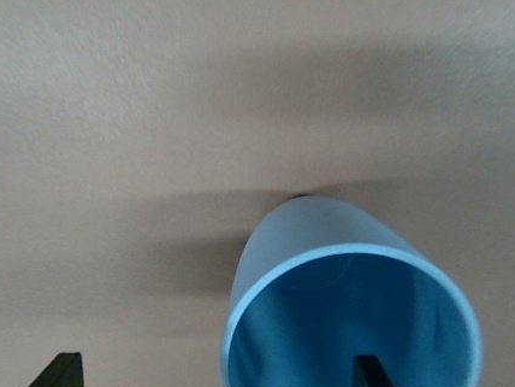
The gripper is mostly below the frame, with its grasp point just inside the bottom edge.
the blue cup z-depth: 23 centimetres.
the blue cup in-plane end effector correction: 5 centimetres to the right, 2 centimetres up.
